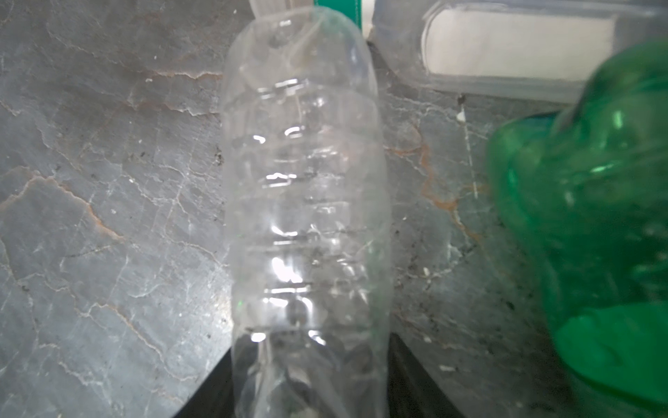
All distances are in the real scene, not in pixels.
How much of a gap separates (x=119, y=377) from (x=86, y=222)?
0.268ft

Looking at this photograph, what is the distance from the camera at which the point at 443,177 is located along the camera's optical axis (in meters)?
0.105

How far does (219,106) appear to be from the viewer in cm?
13.1

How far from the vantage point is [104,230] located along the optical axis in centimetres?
13.2

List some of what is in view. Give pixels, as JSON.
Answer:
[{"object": "clear ribbed bottle", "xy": [303, 202]}]

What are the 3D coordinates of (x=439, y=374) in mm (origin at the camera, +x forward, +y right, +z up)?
(94, 48, -62)

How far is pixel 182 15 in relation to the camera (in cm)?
14.6

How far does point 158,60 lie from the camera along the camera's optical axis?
14.4 cm

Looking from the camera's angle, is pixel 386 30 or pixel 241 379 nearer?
pixel 241 379

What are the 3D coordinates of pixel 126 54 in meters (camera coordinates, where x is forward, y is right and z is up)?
(0.149, -0.123, 0.093)

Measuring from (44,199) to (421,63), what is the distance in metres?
0.228

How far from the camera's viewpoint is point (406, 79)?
114 mm

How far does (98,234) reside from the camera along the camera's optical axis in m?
0.132

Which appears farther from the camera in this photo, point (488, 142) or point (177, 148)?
point (177, 148)

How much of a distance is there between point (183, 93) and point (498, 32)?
0.541 feet

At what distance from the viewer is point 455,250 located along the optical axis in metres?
0.099
